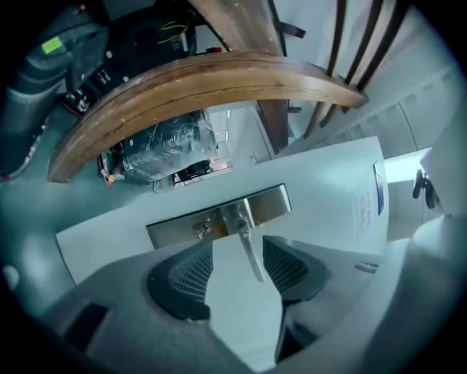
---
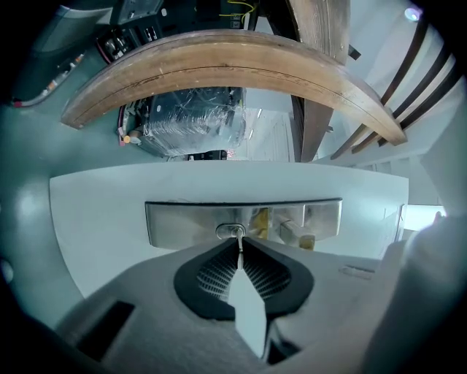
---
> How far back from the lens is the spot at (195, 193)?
It's roughly 13.6 centimeters from the lens.
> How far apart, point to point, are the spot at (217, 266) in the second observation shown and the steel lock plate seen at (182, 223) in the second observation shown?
Estimated: 7.6 centimeters.
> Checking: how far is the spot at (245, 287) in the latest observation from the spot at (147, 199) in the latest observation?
About 20.3 centimeters apart.
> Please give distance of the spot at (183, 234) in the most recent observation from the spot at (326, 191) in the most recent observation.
Approximately 23.0 centimeters.
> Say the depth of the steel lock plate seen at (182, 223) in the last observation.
12.9 centimeters.
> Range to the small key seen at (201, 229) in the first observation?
20.3 centimeters, roughly.
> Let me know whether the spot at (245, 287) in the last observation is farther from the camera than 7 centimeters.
Yes
